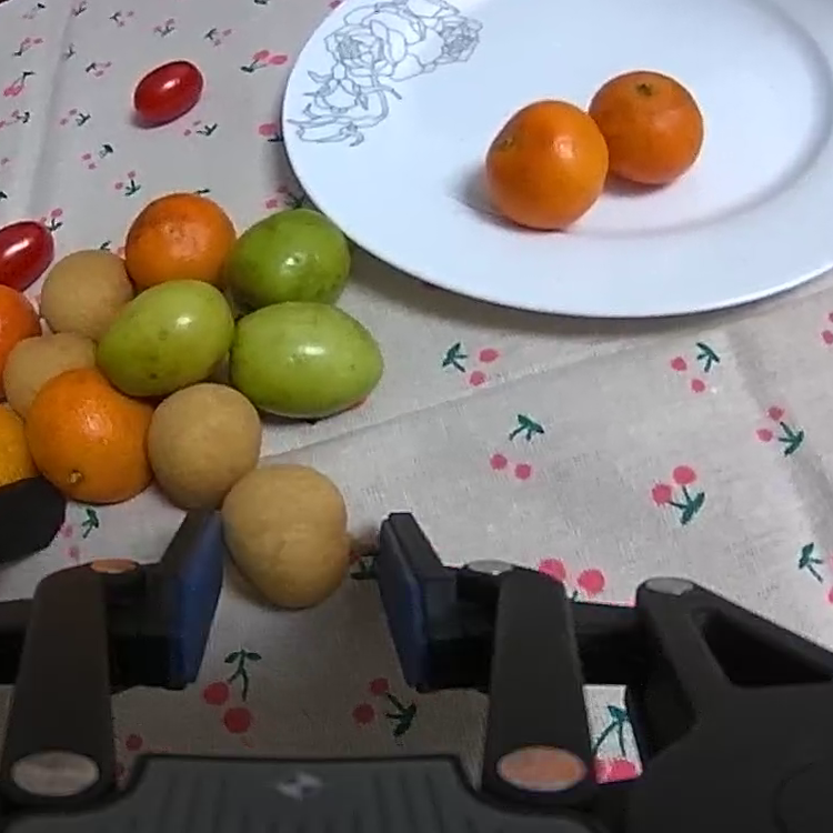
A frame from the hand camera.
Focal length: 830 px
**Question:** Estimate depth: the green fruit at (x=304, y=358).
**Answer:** 18.8 centimeters.

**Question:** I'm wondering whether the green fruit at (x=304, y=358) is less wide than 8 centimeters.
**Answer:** Yes.

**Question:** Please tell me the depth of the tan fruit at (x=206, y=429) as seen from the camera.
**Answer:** 18.1 centimeters.

